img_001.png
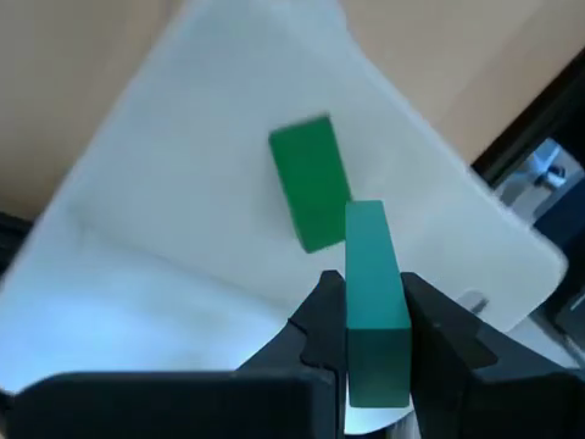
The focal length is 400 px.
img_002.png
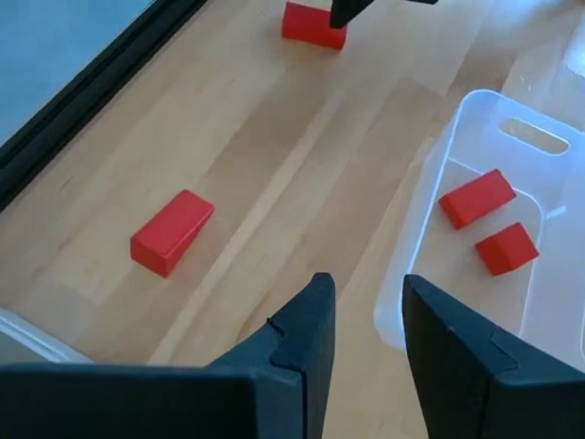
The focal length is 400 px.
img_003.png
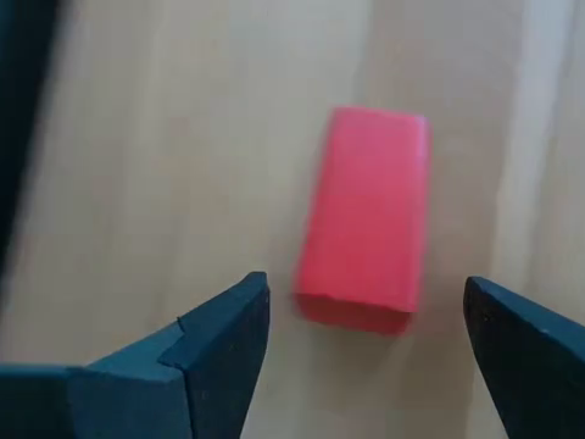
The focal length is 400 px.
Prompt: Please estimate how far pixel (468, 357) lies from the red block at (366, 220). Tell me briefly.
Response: I get 5.1 cm.

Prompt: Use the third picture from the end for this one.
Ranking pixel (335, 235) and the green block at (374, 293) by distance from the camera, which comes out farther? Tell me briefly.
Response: That would be pixel (335, 235).

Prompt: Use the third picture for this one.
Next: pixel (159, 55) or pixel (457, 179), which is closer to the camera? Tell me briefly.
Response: Pixel (457, 179), by the look of it.

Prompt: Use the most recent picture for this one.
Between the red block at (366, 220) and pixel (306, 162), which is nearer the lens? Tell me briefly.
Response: That would be the red block at (366, 220).

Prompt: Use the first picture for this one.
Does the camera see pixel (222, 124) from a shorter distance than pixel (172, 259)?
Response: yes

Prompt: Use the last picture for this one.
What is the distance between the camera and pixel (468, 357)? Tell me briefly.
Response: I'd estimate 10.8 cm.

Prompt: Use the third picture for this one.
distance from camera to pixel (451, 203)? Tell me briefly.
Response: Close to 11.3 cm.

